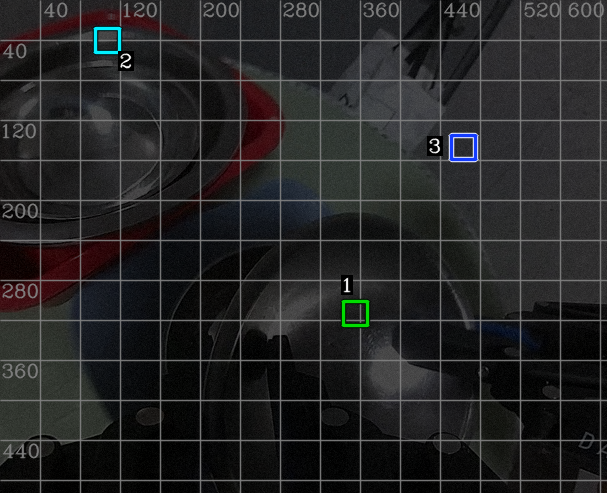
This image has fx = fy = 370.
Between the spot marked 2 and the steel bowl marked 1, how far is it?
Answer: Between the steel bowl marked 1 and the spot marked 2, the distance is 25.6 centimetres.
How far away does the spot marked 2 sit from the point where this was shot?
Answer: From the look of it, the spot marked 2 is 22.4 centimetres from the camera.
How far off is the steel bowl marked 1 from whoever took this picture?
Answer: The steel bowl marked 1 lies at roughly 15.2 centimetres from the camera.
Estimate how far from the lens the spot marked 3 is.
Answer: The distance from the camera to the spot marked 3 is 86.5 centimetres.
